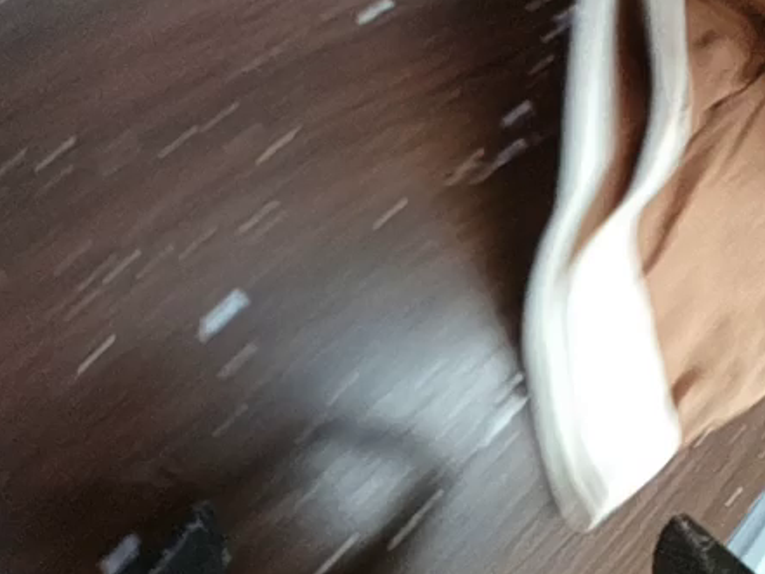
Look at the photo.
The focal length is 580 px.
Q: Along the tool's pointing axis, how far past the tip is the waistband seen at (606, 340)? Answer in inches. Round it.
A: 2 inches
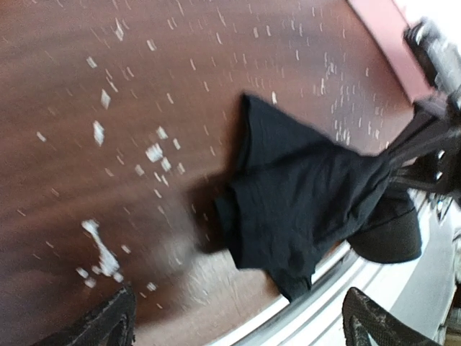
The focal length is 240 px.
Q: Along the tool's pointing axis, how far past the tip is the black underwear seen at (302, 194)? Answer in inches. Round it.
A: 3 inches
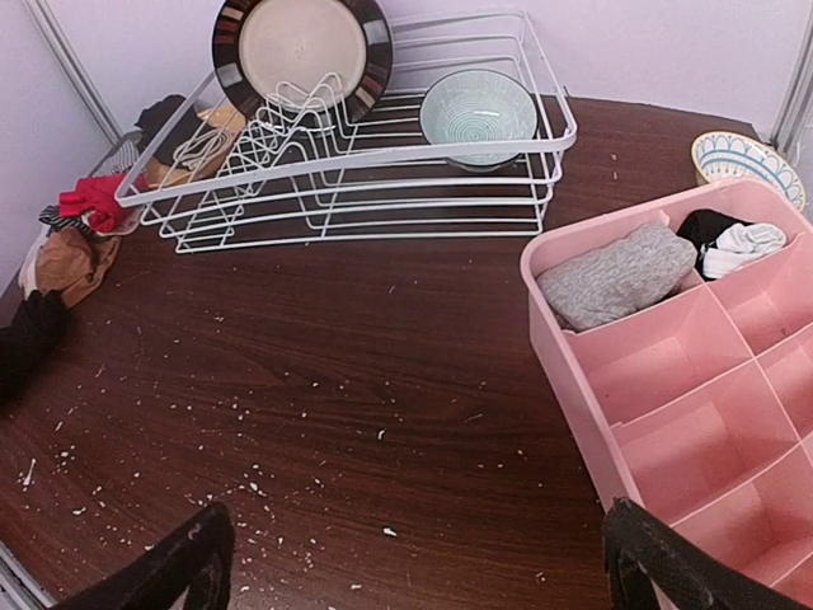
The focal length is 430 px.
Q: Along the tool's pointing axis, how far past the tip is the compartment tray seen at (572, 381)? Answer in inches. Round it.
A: 5 inches
